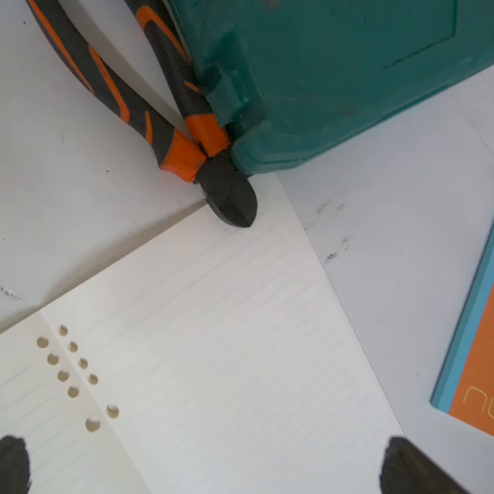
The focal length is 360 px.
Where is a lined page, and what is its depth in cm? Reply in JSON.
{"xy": [219, 349], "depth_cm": 20.7}
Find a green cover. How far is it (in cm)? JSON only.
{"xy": [352, 19], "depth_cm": 16.5}
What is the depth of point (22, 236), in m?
0.182
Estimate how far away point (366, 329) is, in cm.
23.1
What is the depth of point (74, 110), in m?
0.187
